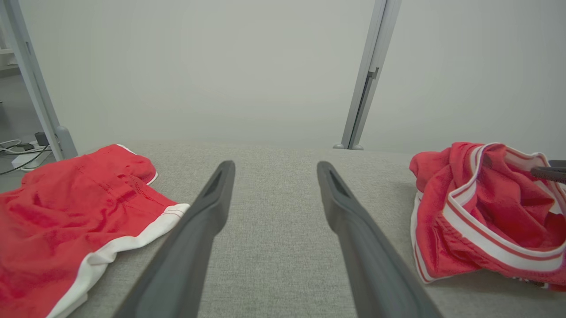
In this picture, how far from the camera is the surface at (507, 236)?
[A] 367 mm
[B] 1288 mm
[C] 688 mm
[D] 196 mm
[D]
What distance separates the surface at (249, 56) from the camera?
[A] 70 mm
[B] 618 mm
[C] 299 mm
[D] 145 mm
[B]
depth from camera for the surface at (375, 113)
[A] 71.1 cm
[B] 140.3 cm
[A]
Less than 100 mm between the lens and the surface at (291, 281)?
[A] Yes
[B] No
[B]
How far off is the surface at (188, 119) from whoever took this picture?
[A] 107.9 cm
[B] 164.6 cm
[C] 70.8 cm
[C]
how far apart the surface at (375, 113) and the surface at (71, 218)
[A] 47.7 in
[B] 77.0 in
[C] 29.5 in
[C]
